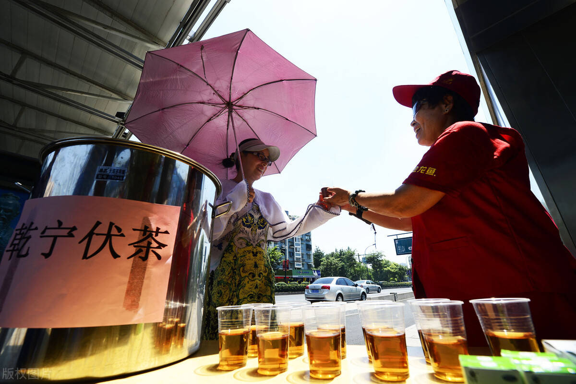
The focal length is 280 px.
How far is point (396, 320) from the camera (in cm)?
59.7
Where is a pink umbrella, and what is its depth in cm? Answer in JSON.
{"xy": [224, 100], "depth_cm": 145.8}
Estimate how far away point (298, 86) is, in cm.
152.3
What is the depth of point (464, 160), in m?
0.804
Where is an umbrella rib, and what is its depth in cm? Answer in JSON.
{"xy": [174, 107], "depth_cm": 144.9}
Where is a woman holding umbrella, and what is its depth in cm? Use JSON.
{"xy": [250, 234], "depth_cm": 118.2}
